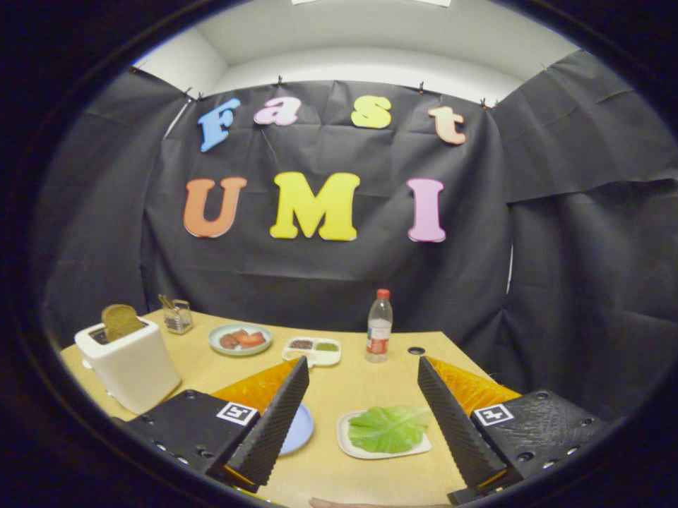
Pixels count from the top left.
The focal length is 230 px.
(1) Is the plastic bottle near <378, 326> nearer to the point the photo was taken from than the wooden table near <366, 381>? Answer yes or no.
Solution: No
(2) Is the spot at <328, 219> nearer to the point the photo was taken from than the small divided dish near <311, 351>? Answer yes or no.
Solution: No
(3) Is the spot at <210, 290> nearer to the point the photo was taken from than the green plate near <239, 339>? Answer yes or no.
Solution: No
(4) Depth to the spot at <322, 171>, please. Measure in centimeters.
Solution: Estimated at 90.4 cm.
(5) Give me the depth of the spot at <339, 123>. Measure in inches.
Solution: The camera is 35.1 in from the spot at <339, 123>.
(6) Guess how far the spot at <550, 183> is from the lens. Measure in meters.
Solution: Close to 0.548 m.
